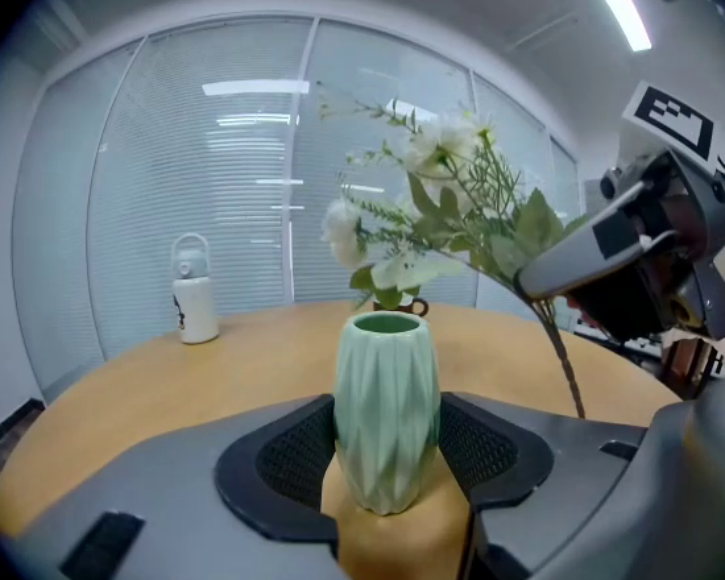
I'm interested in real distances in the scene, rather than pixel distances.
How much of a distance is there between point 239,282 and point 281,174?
46.5 cm

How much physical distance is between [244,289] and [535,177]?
7.064ft

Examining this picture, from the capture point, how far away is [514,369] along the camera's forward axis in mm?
226

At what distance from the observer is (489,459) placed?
0.047 meters

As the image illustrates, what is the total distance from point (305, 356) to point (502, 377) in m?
0.296

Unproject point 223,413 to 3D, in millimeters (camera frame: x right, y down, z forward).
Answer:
(-150, 128, 169)

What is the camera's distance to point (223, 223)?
695mm

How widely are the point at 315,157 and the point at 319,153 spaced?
0.085 feet

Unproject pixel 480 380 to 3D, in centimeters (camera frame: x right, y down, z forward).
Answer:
(15.1, 11.7, 21.6)

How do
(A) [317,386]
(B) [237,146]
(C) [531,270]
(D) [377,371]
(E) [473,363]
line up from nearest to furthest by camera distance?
(D) [377,371]
(C) [531,270]
(A) [317,386]
(E) [473,363]
(B) [237,146]

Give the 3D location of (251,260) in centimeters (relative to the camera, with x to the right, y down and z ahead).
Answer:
(-44.3, -11.9, 74.3)

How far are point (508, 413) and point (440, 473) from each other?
0.327 feet

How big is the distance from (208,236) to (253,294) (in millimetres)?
296

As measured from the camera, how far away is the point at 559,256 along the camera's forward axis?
0.080m

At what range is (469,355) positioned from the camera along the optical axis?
28.9cm

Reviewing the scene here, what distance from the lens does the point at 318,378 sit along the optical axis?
0.245 m

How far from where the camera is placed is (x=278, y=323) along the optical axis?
0.486 meters

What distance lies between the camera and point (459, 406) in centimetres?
7.2

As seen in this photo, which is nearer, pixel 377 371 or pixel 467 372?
pixel 377 371

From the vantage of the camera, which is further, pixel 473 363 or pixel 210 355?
pixel 210 355

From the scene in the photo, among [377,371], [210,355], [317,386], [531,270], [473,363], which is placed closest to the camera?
[377,371]

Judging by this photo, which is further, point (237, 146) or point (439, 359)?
point (237, 146)

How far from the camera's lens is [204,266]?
353 mm
